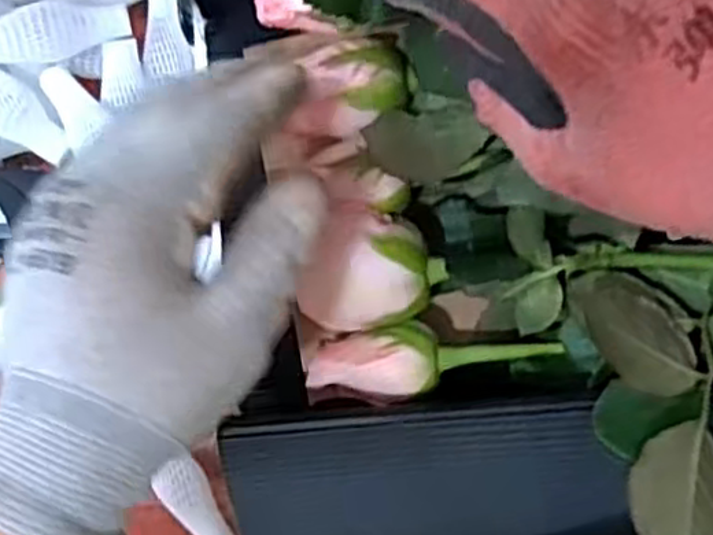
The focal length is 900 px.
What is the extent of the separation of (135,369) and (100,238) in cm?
3.6

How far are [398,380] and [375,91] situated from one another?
99 mm

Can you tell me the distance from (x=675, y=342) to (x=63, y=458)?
19.1 centimetres

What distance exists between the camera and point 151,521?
450mm

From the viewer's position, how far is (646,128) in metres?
0.211

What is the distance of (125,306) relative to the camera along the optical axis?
0.231m

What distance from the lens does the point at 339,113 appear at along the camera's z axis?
31.8cm

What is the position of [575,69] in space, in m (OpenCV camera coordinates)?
(0.047, -0.042, 0.210)

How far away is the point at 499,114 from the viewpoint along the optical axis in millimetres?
252

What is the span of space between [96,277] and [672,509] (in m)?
0.174

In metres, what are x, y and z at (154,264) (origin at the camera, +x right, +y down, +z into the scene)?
(-0.054, 0.000, 0.233)

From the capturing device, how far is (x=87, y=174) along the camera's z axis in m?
0.241

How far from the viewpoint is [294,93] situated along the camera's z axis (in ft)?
0.897

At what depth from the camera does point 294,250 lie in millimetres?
256

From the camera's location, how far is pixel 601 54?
8.11 inches

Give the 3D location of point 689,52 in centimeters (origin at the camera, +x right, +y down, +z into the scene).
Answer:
(6.8, -4.4, 20.4)
